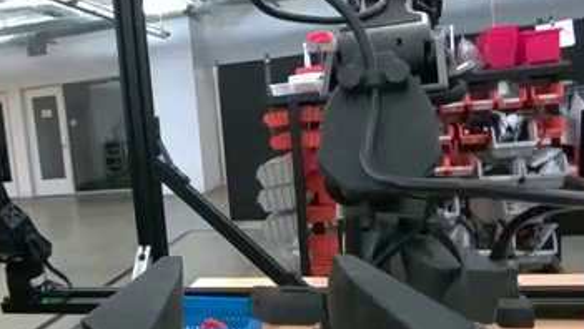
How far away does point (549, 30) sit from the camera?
7.155 ft

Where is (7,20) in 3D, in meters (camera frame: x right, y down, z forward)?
(-2.692, -1.375, 4.811)

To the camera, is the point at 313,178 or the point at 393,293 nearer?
the point at 393,293

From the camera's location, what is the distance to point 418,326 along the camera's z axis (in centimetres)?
7.7

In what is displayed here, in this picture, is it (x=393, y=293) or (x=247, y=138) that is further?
(x=247, y=138)

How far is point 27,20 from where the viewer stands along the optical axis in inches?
191.09

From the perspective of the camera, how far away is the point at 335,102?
30.3 cm

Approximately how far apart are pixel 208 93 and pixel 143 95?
14.682 feet

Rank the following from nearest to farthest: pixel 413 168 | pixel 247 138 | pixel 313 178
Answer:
pixel 413 168
pixel 313 178
pixel 247 138

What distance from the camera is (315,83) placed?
2.680 metres

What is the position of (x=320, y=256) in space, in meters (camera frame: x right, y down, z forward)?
(0.134, 0.475, 2.816)

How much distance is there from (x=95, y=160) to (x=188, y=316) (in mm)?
4667

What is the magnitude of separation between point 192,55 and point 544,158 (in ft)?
11.790

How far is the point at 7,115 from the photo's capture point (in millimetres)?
4927

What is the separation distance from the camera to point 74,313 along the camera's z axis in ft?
2.670

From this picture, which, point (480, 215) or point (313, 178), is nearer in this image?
point (480, 215)

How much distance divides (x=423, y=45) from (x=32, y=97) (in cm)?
528.2

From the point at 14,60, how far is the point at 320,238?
3.787 meters

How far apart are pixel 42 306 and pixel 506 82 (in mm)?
1908

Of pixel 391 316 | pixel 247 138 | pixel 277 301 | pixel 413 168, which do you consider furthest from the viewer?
pixel 247 138

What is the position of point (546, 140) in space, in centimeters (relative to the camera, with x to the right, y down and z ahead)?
(93.1, -8.6, 219.6)

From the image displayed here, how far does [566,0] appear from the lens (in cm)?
469.8

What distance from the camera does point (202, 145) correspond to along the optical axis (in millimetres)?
5103
